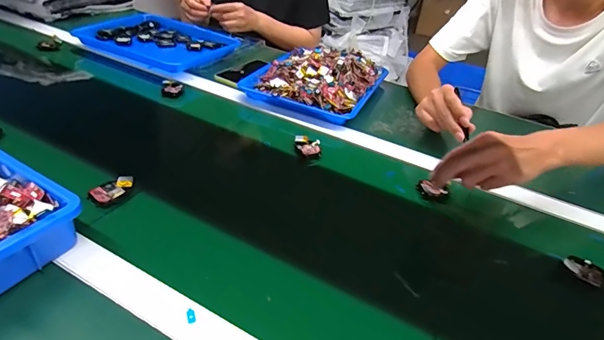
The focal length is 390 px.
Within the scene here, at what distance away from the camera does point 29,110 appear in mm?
1342

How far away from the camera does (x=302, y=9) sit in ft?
3.567

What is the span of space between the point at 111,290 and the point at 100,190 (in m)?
0.158

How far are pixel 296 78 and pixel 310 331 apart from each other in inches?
20.83

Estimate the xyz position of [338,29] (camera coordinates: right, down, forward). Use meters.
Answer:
(0.135, -0.524, 1.448)

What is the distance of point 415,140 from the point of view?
72.8 cm

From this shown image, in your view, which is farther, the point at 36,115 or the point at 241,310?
the point at 36,115

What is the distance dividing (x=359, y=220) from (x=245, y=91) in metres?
0.378

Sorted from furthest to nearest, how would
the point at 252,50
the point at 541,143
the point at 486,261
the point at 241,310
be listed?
the point at 252,50 > the point at 486,261 > the point at 541,143 > the point at 241,310

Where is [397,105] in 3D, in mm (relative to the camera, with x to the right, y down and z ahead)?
(208, -139, 837)

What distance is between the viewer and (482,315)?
89.9cm

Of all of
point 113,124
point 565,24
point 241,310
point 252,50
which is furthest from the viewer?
point 113,124

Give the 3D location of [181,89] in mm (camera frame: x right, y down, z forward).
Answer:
(-239, -160, 766)

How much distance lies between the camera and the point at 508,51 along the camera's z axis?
82.1 centimetres

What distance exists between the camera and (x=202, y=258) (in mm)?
436

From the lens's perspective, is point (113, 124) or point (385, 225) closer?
point (385, 225)

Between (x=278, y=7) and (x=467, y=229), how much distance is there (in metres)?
0.772

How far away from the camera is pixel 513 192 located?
62.1 centimetres

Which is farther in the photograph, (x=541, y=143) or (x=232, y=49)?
(x=232, y=49)

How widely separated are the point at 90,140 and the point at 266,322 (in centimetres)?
144.6

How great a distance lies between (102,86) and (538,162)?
4.740ft

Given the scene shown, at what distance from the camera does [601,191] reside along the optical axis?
221.8 centimetres

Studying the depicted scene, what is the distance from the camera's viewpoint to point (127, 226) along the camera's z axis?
0.478 m
